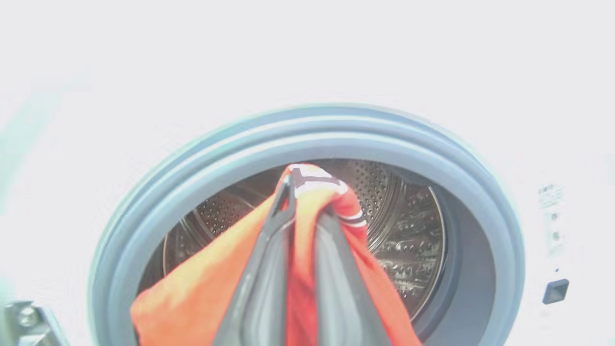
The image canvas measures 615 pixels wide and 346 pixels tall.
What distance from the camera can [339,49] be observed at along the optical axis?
0.130 m

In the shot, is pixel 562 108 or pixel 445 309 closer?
pixel 562 108

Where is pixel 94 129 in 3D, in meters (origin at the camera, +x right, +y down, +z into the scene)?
(-0.121, -0.022, 0.133)

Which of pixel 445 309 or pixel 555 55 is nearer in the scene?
pixel 555 55

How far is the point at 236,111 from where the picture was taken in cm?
13.6

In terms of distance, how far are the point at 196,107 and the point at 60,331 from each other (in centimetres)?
19.3

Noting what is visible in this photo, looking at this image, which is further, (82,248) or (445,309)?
(445,309)

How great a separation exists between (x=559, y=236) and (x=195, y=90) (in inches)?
11.26

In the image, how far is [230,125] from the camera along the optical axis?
138mm

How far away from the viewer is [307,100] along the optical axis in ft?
0.453

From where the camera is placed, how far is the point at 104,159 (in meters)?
0.138

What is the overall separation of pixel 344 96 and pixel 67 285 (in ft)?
0.746

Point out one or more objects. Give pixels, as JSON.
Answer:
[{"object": "fabric", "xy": [308, 226]}]

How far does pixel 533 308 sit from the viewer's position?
199mm

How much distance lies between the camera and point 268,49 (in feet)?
0.420

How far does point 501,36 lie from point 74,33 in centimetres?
22.3

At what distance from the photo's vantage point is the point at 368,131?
14.3cm

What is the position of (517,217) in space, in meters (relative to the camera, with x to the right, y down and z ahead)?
(0.156, 0.037, 0.171)
